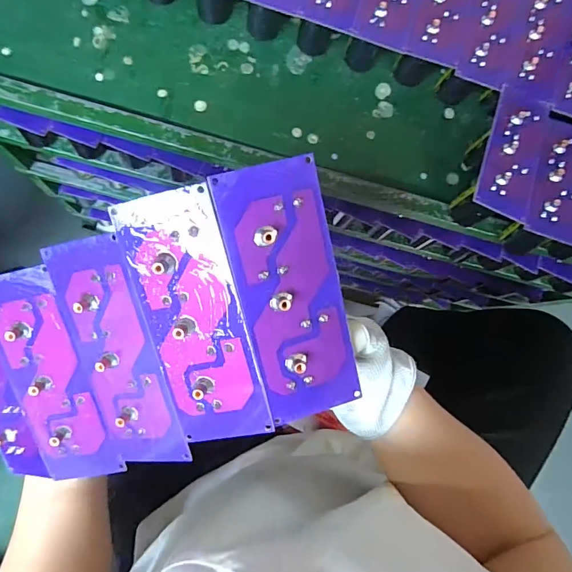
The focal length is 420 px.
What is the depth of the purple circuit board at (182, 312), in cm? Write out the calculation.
Edge pixels: (155, 193), (224, 438)
Real span ≈ 13.5 cm
Span in pixels = √((224 − 155)² + (438 − 193)²) = 255 px
Distance = focal length × real span / span in pixels = 420 × 13.5 / 255 = 22.2 cm
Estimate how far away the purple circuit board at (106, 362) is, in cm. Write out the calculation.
Edge pixels: (76, 240), (153, 462)
Real span ≈ 13.3 cm
Span in pixels = √((153 − 76)² + (462 − 240)²) = 235 px
Distance = focal length × real span / span in pixels = 420 × 13.3 / 235 = 23.8 cm
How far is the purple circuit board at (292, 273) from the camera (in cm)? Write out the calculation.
Edge pixels: (256, 165), (324, 411)
Real span ≈ 13.4 cm
Span in pixels = √((324 − 256)² + (411 − 165)²) = 255 px
Distance = focal length × real span / span in pixels = 420 × 13.4 / 255 = 22.1 cm
